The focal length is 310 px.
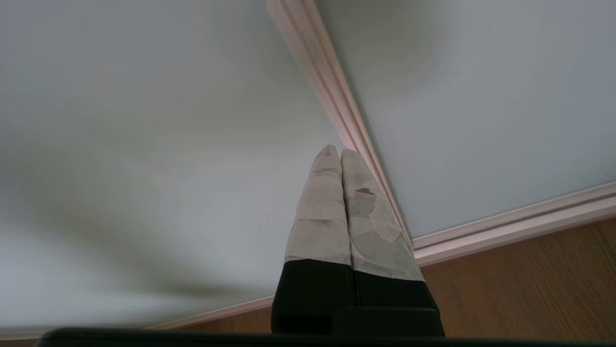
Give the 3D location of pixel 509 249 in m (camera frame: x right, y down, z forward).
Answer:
(0.490, 0.182, 0.758)

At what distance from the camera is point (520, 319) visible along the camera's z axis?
2.311ft

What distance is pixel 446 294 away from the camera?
758mm

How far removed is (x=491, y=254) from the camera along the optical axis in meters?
0.76

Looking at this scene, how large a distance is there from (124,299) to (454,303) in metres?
0.73

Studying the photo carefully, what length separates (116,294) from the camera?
569 mm

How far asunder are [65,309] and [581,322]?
1.06 metres

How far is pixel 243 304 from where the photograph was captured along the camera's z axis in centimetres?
79.4

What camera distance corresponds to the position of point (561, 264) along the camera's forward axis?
72.7cm

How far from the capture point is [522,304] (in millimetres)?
715

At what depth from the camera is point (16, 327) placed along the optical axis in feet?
2.00

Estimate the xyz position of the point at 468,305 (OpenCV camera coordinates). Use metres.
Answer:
(0.377, 0.309, 0.738)

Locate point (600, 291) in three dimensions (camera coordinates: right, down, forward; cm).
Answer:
(64.7, 25.8, 68.8)

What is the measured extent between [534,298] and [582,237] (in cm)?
19.0

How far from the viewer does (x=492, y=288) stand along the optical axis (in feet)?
2.42

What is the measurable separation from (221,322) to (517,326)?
741 millimetres

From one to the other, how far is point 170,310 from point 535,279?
34.10 inches

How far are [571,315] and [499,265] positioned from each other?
16.5cm
